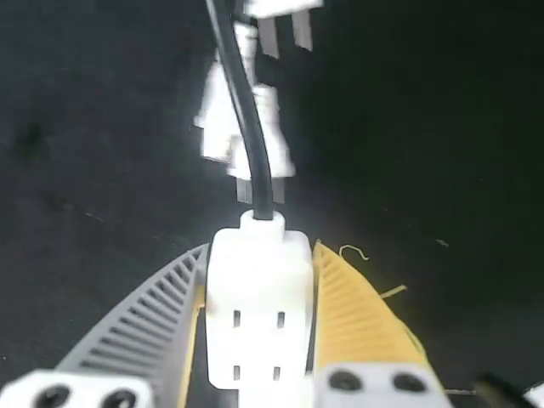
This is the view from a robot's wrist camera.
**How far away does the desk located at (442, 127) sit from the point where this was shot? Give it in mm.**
Its depth is about 173 millimeters.

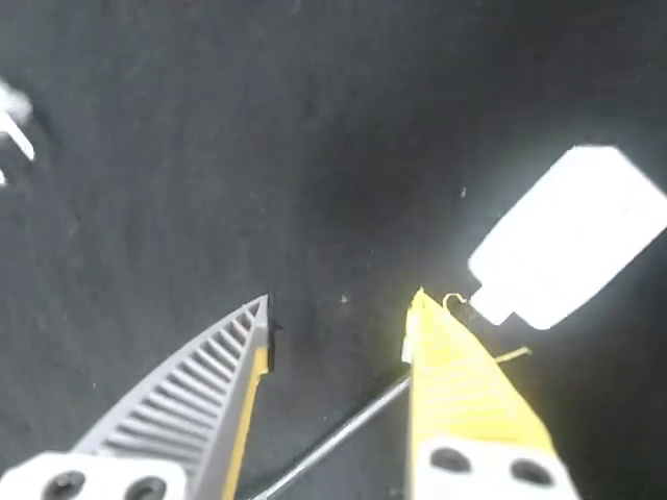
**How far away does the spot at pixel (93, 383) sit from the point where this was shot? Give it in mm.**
Its depth is about 167 millimeters.

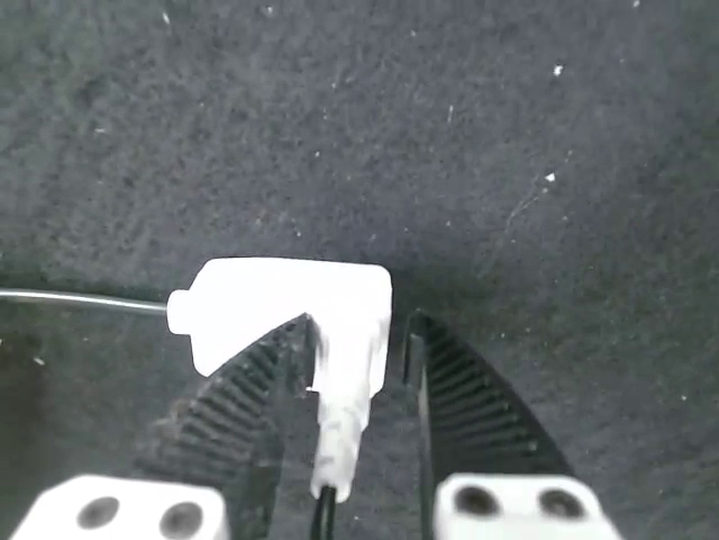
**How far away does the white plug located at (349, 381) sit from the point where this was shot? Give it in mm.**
Its depth is about 121 millimeters.

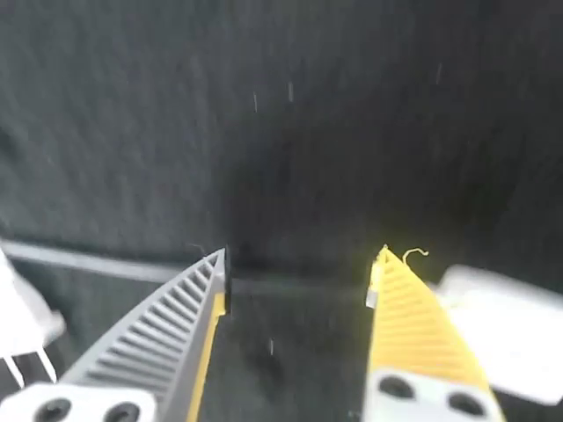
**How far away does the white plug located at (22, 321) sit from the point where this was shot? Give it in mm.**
Its depth is about 123 millimeters.

